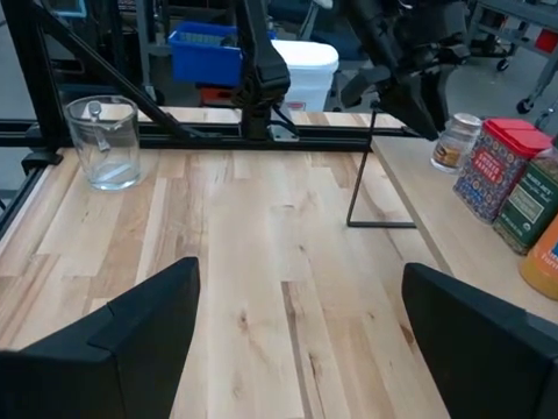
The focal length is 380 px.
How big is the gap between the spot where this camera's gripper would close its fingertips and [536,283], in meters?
0.28

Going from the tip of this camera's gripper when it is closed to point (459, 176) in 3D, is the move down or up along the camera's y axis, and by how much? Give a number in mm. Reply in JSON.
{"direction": "up", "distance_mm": 55}

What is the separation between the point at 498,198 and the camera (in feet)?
1.17

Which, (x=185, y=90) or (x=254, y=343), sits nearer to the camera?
(x=254, y=343)

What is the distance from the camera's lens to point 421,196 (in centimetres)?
39.9

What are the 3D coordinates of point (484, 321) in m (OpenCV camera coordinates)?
(0.040, 0.022, 0.073)

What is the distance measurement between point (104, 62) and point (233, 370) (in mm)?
522

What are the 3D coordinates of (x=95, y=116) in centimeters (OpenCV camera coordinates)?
(-27.7, -14.0, 55.9)

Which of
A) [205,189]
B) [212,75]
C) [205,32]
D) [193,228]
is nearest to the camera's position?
[193,228]

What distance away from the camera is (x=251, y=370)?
1.254ft

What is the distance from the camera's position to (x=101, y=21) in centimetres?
231.1

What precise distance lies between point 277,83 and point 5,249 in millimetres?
481

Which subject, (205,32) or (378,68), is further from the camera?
(205,32)

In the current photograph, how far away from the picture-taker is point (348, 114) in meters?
0.91

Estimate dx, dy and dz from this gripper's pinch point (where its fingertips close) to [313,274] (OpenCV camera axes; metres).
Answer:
(0.037, 0.065, 0.387)

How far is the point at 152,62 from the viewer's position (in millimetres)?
2561

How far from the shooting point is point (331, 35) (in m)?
2.63

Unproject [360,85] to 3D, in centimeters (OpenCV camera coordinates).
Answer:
(8.8, -13.3, 40.7)

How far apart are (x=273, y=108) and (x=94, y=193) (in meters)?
0.36

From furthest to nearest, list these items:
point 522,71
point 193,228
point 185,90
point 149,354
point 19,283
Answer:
point 522,71 → point 185,90 → point 193,228 → point 19,283 → point 149,354

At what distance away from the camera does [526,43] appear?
11.521ft

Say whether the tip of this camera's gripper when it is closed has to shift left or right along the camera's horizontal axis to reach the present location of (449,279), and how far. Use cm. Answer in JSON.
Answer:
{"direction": "right", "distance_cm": 3.5}

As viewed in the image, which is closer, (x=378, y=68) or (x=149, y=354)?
(x=149, y=354)

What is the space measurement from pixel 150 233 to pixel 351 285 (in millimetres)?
284

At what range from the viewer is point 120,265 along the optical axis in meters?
0.47

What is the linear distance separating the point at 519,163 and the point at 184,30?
2.19m

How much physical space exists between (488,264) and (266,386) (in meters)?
0.23
